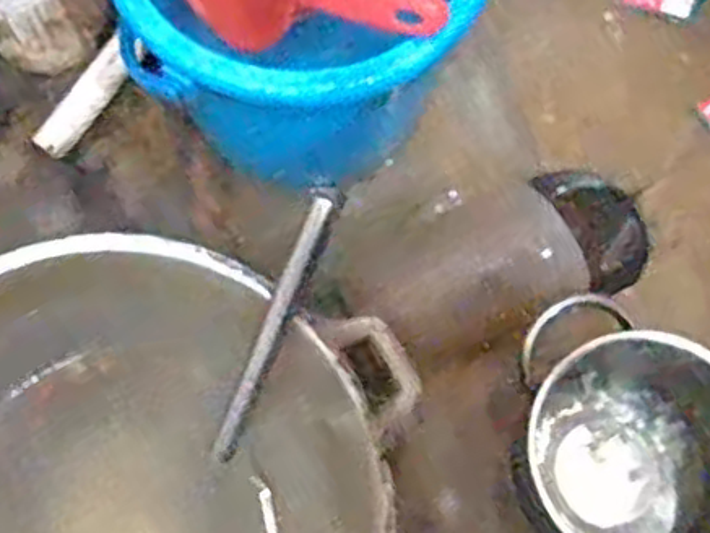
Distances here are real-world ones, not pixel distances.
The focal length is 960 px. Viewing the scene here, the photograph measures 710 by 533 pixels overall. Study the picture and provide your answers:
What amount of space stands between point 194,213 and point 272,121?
0.203m

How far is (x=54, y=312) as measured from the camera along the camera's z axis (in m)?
0.734

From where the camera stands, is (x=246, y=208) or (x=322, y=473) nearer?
(x=322, y=473)

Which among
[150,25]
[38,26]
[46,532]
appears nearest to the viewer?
[150,25]

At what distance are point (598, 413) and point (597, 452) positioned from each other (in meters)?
0.032

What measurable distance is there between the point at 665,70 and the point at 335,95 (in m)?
0.387

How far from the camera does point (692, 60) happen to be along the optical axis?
90.3cm

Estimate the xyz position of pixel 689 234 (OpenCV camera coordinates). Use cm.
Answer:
(29.0, -2.7, 84.2)

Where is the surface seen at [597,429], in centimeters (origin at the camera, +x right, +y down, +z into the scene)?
(19.8, 13.4, 79.4)

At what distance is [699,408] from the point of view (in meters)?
0.775

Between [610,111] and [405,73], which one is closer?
[405,73]

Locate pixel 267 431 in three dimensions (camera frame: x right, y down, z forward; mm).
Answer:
(-66, 124, 723)

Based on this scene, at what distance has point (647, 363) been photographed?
79.6 centimetres

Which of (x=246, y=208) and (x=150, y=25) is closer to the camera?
(x=150, y=25)

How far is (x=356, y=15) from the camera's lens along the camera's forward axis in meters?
0.644

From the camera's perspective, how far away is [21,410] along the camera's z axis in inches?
28.38

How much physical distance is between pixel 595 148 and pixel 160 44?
1.366 feet

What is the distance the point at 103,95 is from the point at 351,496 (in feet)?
1.354

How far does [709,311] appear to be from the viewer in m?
0.821

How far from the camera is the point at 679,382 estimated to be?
78.5 cm

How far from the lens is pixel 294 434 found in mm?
721

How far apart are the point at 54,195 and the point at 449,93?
0.367 meters

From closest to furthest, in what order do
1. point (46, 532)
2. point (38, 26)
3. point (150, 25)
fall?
1. point (150, 25)
2. point (46, 532)
3. point (38, 26)
